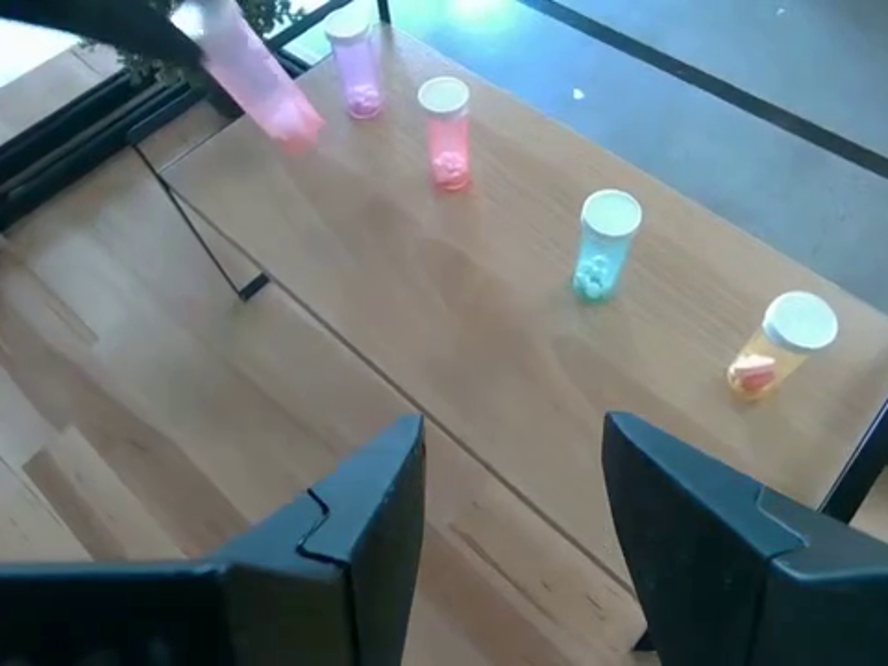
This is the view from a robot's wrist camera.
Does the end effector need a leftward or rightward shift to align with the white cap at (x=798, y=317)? Right!
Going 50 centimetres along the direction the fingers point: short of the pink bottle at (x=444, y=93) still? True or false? false
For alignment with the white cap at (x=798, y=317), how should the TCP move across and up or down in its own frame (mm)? The gripper should go 123 millimetres to the right and 22 millimetres down.
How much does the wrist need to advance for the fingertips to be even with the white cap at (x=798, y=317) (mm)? About 133 millimetres along the axis.
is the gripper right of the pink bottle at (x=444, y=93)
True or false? true
